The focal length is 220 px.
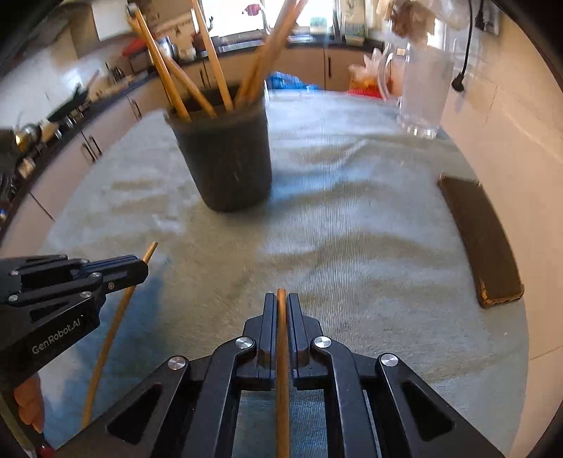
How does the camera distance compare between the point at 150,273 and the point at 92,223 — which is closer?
the point at 150,273

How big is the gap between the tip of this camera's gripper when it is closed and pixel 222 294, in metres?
0.05

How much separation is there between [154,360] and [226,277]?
0.291 ft

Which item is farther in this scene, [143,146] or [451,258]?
[143,146]

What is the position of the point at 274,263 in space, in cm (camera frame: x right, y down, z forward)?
(-0.2, 1.5, 16.4)

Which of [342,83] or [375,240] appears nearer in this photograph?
[375,240]

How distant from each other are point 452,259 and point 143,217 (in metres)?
0.32

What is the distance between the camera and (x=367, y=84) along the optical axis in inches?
29.91

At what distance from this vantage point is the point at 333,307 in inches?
5.55

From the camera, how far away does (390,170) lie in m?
0.21

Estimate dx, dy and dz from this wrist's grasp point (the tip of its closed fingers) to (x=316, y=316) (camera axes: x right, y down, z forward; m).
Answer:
(0.025, 0.013, 0.010)

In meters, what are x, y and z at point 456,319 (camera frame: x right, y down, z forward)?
(0.143, 0.060, 0.120)

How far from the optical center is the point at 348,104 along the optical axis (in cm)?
32.6

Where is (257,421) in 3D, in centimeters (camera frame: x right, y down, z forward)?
(-1.3, 11.2, 10.2)

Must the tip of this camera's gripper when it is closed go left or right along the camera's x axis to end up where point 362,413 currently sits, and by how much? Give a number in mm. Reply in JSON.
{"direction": "right", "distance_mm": 22}

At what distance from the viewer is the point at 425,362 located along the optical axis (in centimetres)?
10.8

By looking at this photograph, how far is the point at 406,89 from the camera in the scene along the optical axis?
232mm

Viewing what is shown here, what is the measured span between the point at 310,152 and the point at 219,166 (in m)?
0.13

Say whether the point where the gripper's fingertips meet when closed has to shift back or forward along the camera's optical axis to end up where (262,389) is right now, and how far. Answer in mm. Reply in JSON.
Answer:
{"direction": "back", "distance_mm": 64}

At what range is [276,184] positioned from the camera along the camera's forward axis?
212 millimetres

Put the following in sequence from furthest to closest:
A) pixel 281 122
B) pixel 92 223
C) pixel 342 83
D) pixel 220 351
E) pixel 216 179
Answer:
pixel 342 83, pixel 281 122, pixel 92 223, pixel 216 179, pixel 220 351

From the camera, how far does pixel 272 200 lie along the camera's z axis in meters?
0.20

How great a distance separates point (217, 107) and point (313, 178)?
0.12 m

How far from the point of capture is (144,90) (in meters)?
0.91

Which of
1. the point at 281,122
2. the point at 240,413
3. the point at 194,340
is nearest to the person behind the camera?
the point at 240,413

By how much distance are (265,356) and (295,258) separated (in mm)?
98

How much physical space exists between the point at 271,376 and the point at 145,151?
385 millimetres
